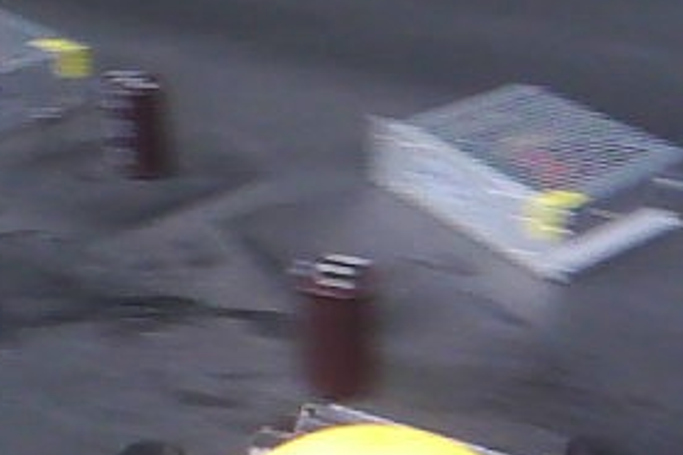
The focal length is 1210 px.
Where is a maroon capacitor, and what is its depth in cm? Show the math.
Pixel: (334, 287)
Edge pixels: (331, 257), (345, 398)
Size in pixels = √((345 − 331)² + (398 − 257)²) = 142 px
Real size ≈ 5.7 cm
Depth = focal length × real size / size in pixels = 1210 × 5.7 / 142 = 48.6 cm
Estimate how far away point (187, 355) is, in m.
0.51
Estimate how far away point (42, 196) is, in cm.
62.3
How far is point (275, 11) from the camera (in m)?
0.89
